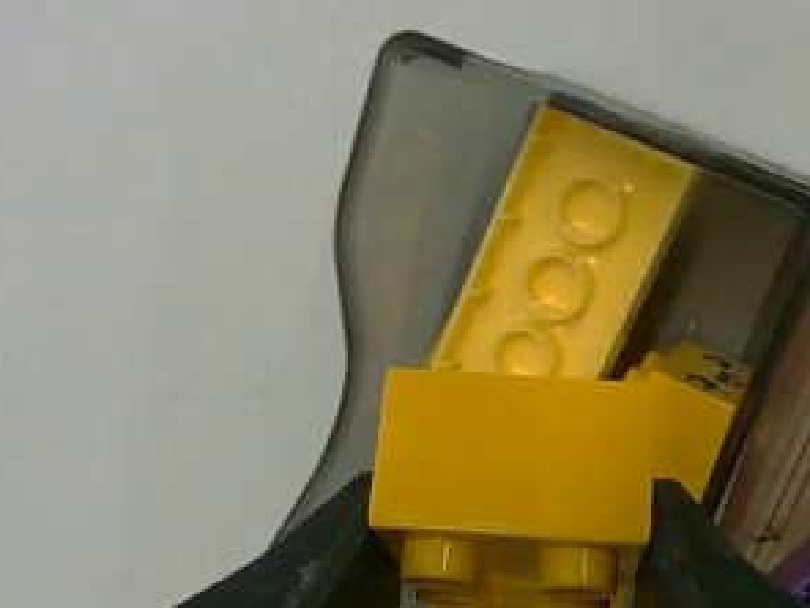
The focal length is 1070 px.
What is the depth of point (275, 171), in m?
0.262
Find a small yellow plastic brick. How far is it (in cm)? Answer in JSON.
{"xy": [584, 223], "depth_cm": 20.3}
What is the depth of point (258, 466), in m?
0.283
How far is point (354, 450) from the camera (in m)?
0.221
